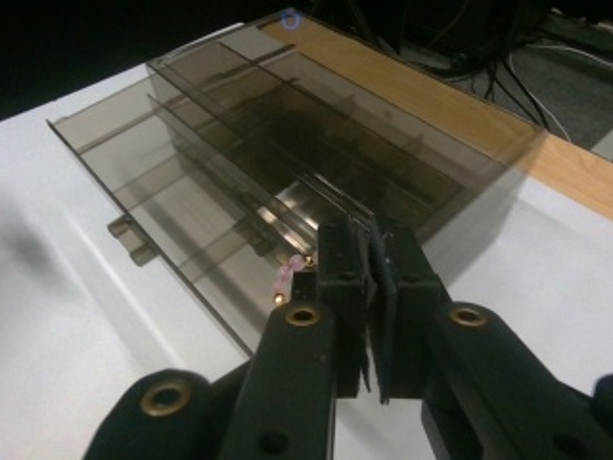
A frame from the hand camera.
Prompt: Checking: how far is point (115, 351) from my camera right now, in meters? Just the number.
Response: 0.270

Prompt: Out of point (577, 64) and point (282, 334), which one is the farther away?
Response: point (577, 64)

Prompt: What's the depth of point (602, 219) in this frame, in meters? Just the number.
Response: 0.318

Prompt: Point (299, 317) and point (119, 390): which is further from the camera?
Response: point (119, 390)

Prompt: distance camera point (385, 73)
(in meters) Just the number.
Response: 0.290

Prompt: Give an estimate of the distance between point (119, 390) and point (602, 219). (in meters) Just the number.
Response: 0.367

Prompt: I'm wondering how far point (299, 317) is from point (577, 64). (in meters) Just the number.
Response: 2.034

